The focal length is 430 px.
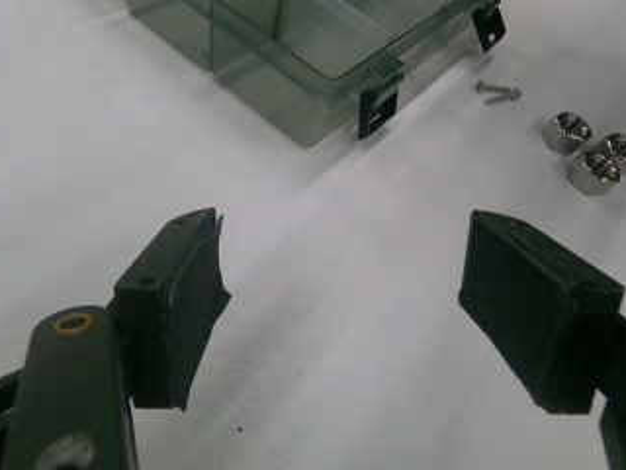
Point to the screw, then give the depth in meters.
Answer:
(497, 91), 0.255 meters

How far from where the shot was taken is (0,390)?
0.201 ft

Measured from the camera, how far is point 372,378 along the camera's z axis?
14.9cm

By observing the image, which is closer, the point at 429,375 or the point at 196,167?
the point at 429,375

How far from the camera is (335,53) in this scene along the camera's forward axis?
208 millimetres

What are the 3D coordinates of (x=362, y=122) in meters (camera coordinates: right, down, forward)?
(0.022, -0.051, 0.192)

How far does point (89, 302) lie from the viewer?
139 millimetres

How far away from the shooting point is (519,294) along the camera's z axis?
0.07 meters

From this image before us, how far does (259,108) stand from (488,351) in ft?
0.47

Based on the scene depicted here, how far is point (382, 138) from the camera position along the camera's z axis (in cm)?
21.2

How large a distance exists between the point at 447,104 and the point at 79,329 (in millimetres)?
221

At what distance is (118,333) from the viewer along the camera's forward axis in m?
0.07

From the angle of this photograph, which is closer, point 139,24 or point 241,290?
point 241,290

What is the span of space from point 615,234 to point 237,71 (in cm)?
20.0

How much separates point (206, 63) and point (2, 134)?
91mm

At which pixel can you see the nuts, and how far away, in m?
(593, 171), 0.220 m

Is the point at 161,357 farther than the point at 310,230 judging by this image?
No

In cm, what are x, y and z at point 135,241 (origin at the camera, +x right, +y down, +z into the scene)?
(-6.5, 0.3, 15.4)

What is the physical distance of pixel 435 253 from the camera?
0.18 metres
